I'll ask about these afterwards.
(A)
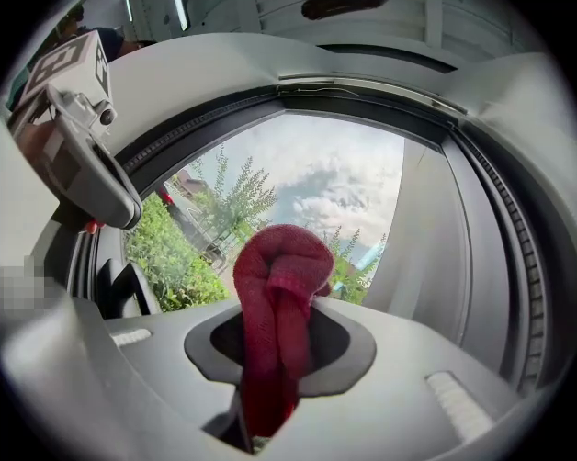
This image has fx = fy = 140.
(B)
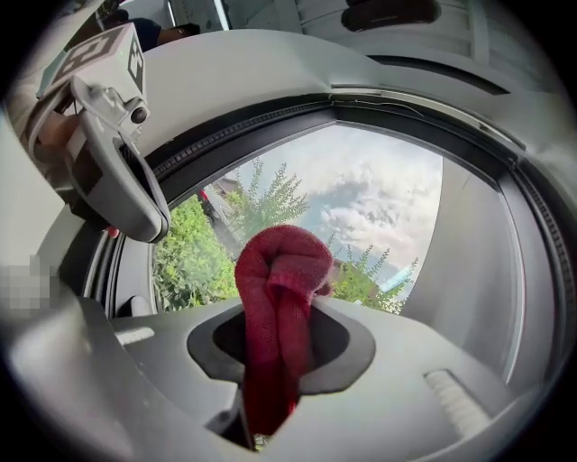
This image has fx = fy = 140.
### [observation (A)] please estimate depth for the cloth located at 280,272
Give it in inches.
Around 2.8 inches.

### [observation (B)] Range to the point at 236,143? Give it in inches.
Around 12.5 inches.

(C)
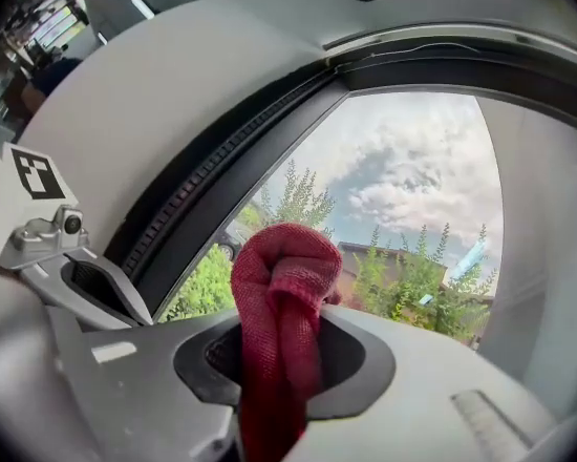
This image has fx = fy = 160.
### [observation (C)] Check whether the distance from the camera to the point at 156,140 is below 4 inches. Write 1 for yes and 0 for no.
0

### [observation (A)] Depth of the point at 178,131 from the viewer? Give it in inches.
Around 10.8 inches.

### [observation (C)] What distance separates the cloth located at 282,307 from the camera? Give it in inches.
Around 3.1 inches.

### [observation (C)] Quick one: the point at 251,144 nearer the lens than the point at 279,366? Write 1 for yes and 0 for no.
0

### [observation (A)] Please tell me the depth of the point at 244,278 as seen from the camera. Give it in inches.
Around 2.9 inches.

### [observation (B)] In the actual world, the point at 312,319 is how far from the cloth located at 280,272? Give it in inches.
Around 1.4 inches.

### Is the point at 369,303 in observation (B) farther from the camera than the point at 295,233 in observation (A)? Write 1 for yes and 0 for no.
1

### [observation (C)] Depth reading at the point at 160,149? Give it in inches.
Around 7.8 inches.

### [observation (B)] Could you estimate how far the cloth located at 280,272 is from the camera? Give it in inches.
Around 2.9 inches.

